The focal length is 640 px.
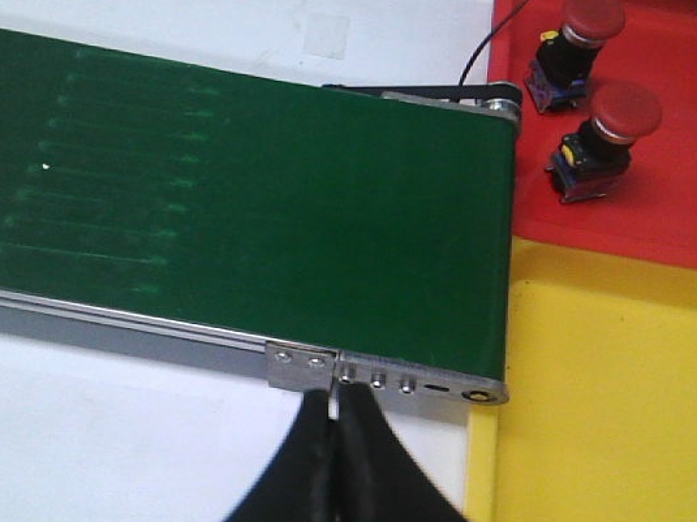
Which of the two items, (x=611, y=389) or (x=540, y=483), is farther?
(x=611, y=389)

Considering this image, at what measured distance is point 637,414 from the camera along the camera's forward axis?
361mm

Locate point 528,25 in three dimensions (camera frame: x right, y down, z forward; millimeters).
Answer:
(134, -176, 487)

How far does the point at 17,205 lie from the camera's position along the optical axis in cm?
30.7

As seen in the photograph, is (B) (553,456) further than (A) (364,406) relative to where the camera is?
Yes

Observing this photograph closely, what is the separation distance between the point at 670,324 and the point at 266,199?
25.0cm

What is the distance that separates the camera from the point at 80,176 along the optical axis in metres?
0.317

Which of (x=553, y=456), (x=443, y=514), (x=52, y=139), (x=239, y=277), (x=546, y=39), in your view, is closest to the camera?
(x=443, y=514)

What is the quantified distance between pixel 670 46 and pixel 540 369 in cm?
28.4

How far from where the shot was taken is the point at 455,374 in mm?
292

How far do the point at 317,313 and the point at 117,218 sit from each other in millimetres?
108

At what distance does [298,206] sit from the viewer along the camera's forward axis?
1.056 feet

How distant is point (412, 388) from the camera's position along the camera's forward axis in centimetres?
29.9

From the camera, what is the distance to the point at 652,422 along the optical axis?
36.0 cm

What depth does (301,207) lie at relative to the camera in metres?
0.322

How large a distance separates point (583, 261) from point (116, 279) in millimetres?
256

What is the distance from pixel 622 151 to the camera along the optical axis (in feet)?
1.237

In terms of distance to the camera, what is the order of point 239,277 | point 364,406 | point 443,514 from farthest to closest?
point 239,277 → point 364,406 → point 443,514

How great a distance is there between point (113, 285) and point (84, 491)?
0.360 ft

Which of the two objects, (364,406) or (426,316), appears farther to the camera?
(426,316)

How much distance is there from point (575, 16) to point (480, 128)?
0.106 metres

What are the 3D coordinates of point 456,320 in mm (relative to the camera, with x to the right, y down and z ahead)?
(51, 28, 303)

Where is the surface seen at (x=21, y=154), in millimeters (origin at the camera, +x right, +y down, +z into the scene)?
(-164, -53, 319)
